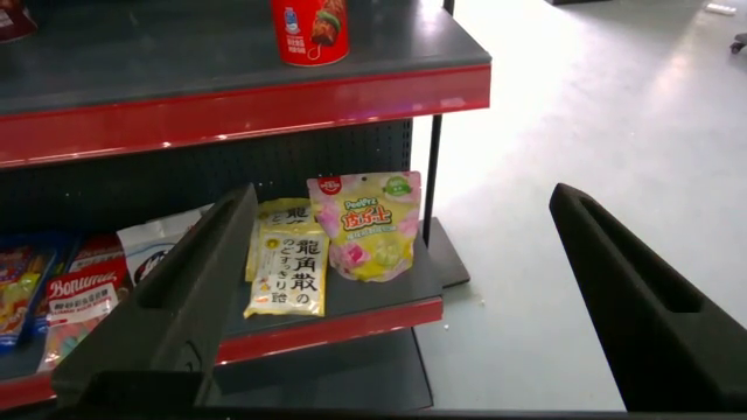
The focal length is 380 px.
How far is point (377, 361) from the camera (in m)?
0.987
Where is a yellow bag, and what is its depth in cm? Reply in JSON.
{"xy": [287, 272], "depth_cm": 67.1}
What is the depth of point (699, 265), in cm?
147.5
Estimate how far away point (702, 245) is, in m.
1.539
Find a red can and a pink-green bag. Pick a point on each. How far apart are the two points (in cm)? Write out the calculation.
Red can: pixel (311, 29), depth ≈ 31.9 cm
Pink-green bag: pixel (368, 228), depth ≈ 62.3 cm
Difference in the image plane ≈ 18.4 cm
Depth difference = 62.3 − 31.9 = 30.4 cm
Total distance = √(difference in the image plane² + depth difference²) = √(18.4² + 30.4²) = 35.5 cm
